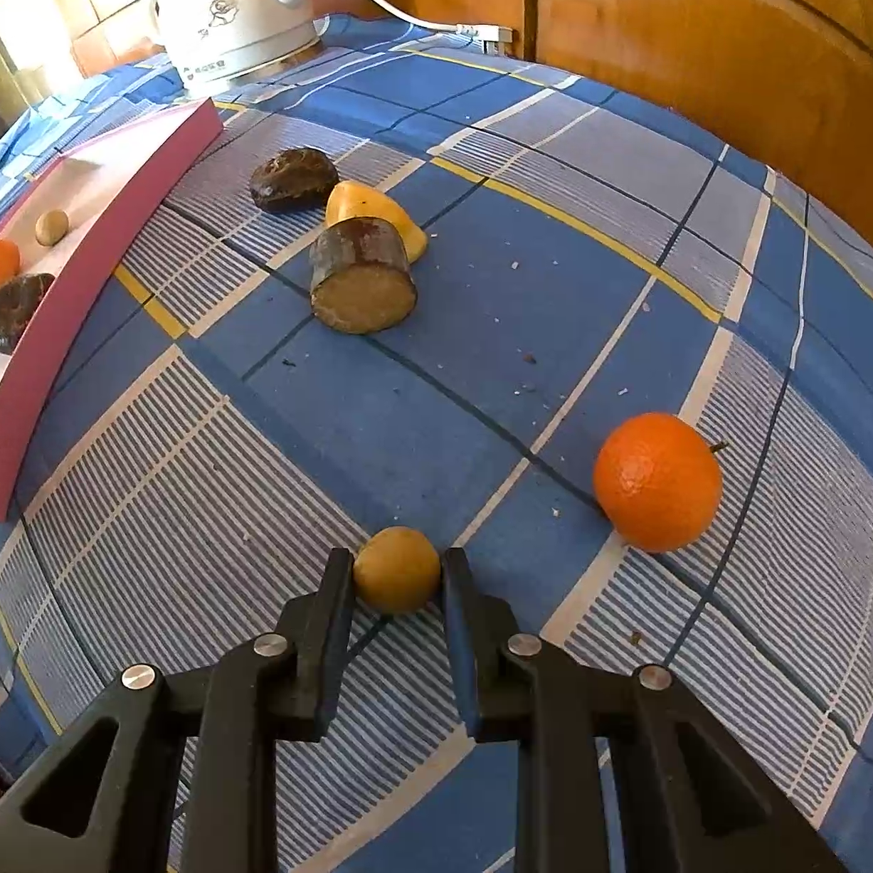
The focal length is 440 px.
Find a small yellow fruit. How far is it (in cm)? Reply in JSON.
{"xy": [396, 569], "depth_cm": 10.7}
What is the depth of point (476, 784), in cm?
9.5
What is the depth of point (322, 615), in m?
0.088
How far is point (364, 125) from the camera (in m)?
0.218
